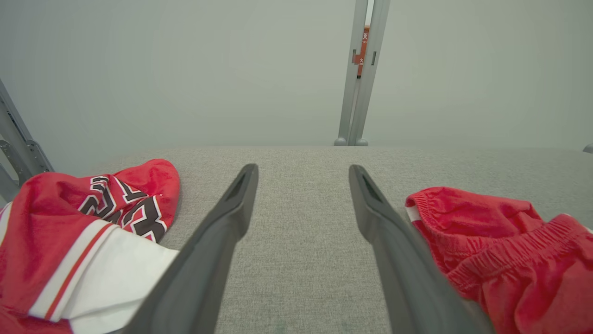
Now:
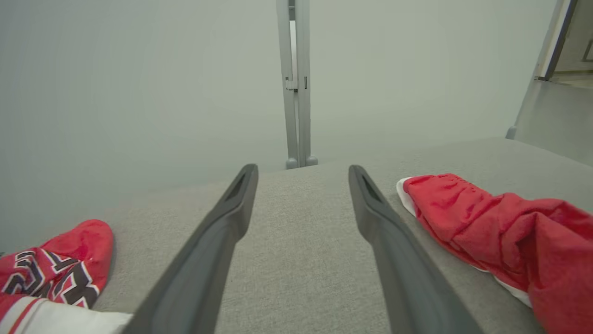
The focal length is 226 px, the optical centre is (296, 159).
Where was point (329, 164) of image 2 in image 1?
[394, 147]
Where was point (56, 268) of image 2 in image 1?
[127, 198]
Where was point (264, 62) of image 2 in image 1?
[334, 30]
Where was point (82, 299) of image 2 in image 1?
[150, 233]
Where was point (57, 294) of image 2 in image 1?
[127, 223]
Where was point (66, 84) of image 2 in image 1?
[138, 30]
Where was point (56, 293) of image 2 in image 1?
[125, 222]
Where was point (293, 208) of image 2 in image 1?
hidden
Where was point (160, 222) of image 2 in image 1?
[223, 174]
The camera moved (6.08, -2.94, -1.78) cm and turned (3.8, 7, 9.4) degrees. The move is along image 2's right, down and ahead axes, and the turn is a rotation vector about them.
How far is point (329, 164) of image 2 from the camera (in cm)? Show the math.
Same point in image 1: (394, 147)
Lens distortion: small
With the camera's turn undone = (394, 147) rotated by (-3.8, -7, -9.4) degrees = (361, 149)
Shift in x = 361 - 329 = 32 px
Pixels from centre = 361 - 296 = 65 px
Depth = (focal length * move right - pixels from centre * move ahead) / shift = (226 * 6.08 - 65 * (-1.78)) / 32 = (1374.08 - (-115.7)) / 32 = 1489.78 / 32 = 46.6 cm
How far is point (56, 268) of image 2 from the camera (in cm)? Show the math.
Same point in image 1: (127, 198)
Lens distortion: too large to triangulate
Estimated depth: about 23.0 cm
